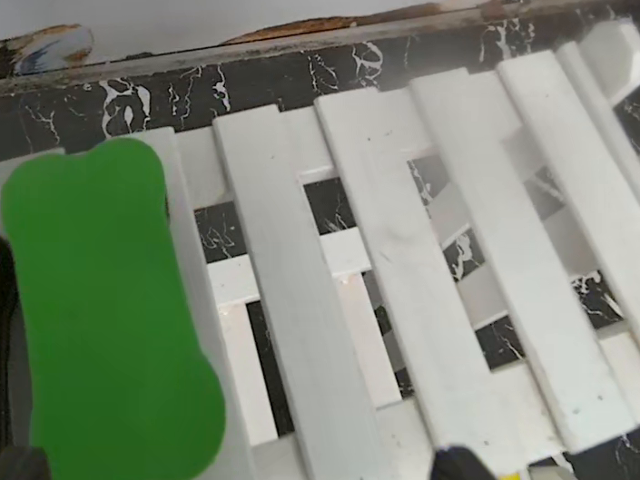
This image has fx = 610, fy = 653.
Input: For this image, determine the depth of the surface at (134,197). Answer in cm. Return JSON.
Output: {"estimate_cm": 13.6}
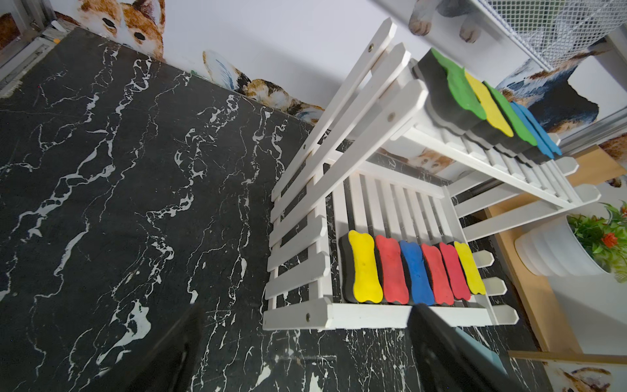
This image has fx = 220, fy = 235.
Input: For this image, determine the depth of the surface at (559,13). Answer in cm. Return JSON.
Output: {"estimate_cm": 28.1}
